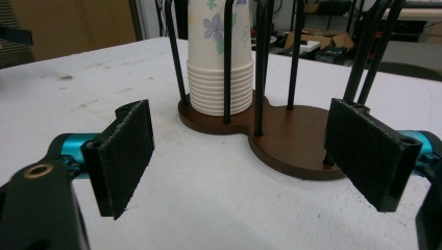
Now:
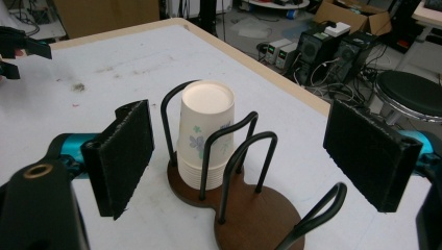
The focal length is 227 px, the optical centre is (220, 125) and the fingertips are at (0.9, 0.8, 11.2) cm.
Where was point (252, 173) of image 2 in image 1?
[277, 100]
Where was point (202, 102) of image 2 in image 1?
out of view
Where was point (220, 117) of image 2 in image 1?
out of view
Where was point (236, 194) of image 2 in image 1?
[267, 113]
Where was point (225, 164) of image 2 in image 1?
[251, 63]
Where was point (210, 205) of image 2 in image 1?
[238, 127]
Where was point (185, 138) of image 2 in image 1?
[197, 27]
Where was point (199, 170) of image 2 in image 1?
[220, 74]
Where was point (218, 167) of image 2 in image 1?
[243, 68]
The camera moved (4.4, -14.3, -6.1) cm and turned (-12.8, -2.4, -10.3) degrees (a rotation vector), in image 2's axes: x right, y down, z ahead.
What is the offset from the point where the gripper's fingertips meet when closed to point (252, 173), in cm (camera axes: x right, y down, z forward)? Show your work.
Match in image 1: (277, 100)
Lens distortion: small
Corrected for the turn = (277, 100) rotated by (12.8, 2.4, 10.3) degrees = (299, 59)
Disparity in y = 59 − 173 = -114 px
Pixels from centre = 59 − 125 = -66 px
Depth = (focal length × move down − pixels from centre × move ahead) ÷ disparity = (227 × (-14.3) − (-66) × (-6.1)) ÷ (-114) = (-3246.1 − 402.6) ÷ (-114) = -3648.7 ÷ (-114) = 32.0 cm
Right of the camera = (x − centre x) × depth ÷ focal length = (252 − 220) × 32.0 ÷ 227 = 4.5 cm
Down from the camera = (y − centre y) × depth ÷ focal length = (173 − 125) × 32.0 ÷ 227 = 6.8 cm
From the fingertips = (right, down, depth) − fingertips = (4.5, 6.8, 32.0) − (0.9, 0.8, 11.2) = (3.6, 6.0, 20.8) cm
Between the fingers? no
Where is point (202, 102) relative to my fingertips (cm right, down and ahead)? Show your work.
Match in image 1: out of view, so can't triangulate
Depth by eye ≈ 22.3 cm
Right of the camera = (x − centre x) × depth ÷ focal length = (202 − 220) × 22.3 ÷ 227 = -1.8 cm
Down from the camera = (y − centre y) × depth ÷ focal length = (102 − 125) × 22.3 ÷ 227 = -2.3 cm
From the fingertips = (right, down, depth) − fingertips = (-1.8, -2.3, 22.3) − (0.9, 0.8, 11.2) = (-2.7, -3.1, 11.1) cm
Between the fingers? no
